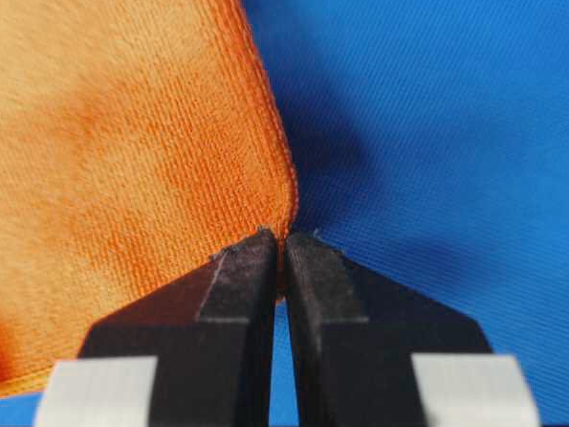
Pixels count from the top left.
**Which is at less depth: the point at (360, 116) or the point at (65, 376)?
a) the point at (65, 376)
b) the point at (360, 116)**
a

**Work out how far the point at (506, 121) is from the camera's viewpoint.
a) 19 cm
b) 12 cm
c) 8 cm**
a

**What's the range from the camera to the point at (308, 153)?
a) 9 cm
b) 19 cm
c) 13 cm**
b

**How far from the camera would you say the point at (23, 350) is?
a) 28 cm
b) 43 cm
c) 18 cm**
c

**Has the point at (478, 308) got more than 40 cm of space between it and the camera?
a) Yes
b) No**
b

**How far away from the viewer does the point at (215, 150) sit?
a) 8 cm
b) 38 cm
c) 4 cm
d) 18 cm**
d

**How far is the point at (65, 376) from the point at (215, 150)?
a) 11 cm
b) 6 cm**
a

